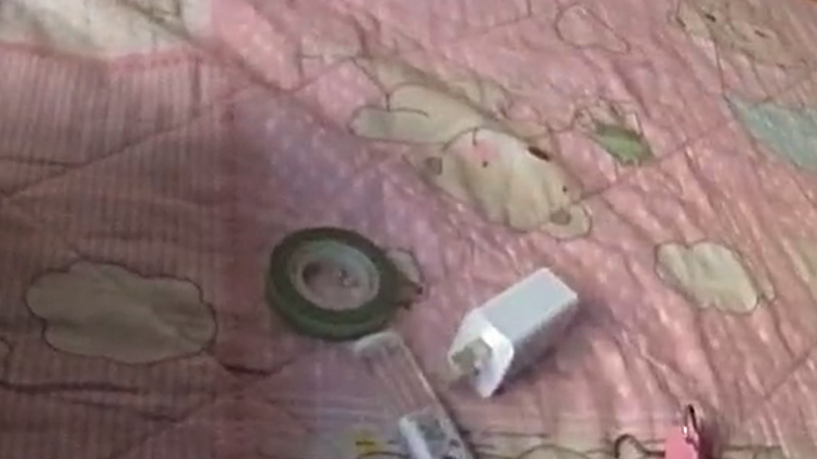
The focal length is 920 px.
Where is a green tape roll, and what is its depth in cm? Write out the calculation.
Position in the image: (336, 285)
Opposite edges: (265, 284), (403, 284)
Size in the image = 403 - 265 = 138 px
Real size ≈ 5.1 cm
Depth = focal length × real size / size in the image = 920 × 5.1 / 138 = 34.0 cm
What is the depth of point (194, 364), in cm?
30.1
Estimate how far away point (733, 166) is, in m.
0.462
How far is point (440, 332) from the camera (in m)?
0.339
